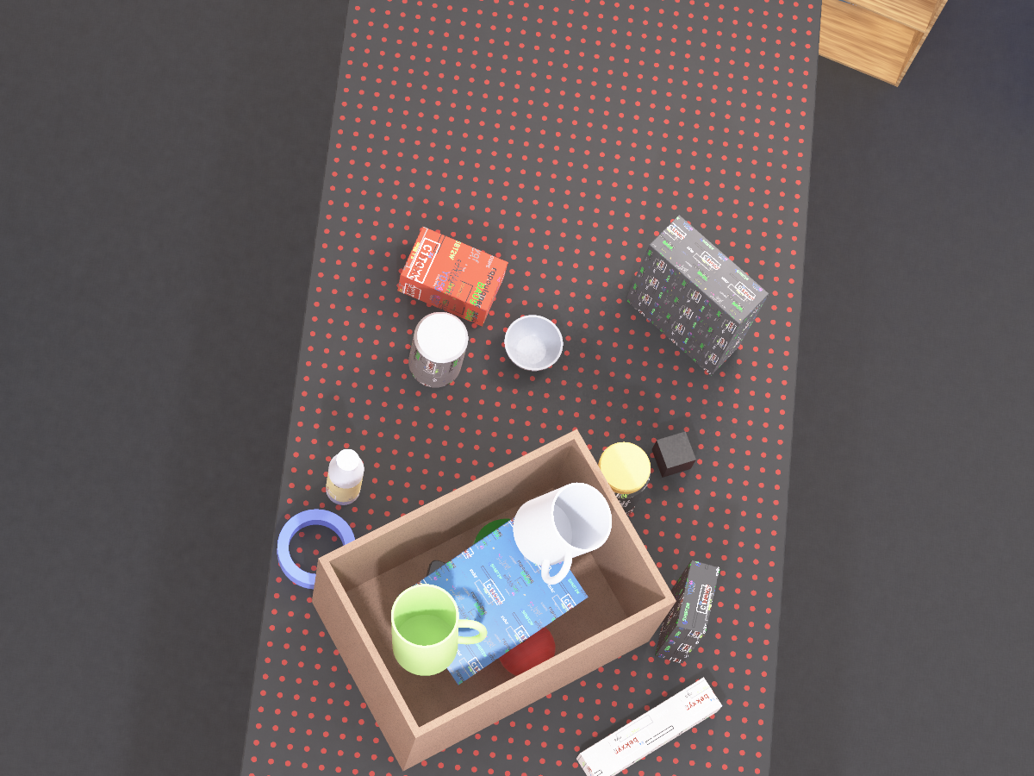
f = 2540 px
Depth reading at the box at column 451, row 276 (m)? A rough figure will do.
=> 3.5 m.
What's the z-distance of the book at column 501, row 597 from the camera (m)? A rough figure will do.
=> 3.3 m.
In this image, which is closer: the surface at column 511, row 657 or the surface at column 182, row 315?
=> The surface at column 511, row 657.
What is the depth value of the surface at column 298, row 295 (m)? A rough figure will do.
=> 4.4 m.
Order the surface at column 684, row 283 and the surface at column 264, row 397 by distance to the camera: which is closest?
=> The surface at column 684, row 283.
